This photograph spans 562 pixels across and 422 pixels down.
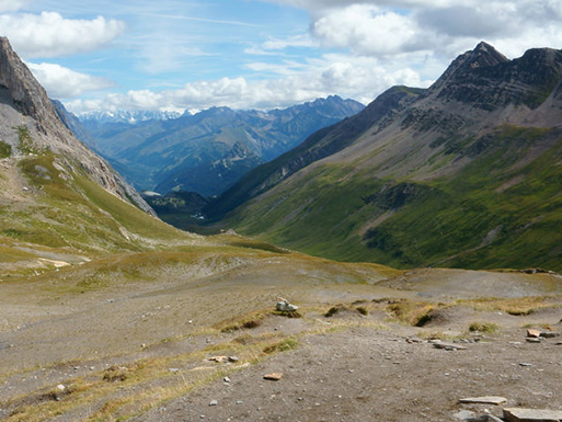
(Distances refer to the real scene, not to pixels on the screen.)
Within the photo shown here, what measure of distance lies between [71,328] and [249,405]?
33.0 m

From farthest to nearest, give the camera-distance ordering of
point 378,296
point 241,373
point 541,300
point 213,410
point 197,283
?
point 197,283 → point 378,296 → point 541,300 → point 241,373 → point 213,410

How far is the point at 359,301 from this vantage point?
51.3 m

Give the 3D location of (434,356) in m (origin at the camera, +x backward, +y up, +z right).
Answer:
(-25.76, -7.59, 7.95)

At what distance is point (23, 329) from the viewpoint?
153ft

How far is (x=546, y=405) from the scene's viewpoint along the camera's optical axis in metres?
17.4

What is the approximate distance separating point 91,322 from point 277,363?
3023 cm

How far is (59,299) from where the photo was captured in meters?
65.4

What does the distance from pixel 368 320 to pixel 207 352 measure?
51.6 ft

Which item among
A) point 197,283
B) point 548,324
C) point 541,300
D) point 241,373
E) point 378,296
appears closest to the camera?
point 241,373

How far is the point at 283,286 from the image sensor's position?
2755 inches

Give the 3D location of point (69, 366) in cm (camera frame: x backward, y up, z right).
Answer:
(-3305, -1085, -1475)

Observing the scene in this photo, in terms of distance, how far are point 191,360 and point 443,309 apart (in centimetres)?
2338

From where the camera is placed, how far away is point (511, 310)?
146 ft

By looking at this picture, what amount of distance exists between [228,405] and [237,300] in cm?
3664

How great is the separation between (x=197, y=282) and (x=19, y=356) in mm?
39903

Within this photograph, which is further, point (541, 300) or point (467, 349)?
point (541, 300)

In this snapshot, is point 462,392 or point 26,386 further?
point 26,386

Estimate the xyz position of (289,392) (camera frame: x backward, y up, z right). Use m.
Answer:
(-20.50, -7.64, 0.34)

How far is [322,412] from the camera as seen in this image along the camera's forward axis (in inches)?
712

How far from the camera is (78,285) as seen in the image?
76536mm

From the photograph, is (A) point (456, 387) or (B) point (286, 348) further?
(B) point (286, 348)

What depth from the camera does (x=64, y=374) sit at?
31668 mm
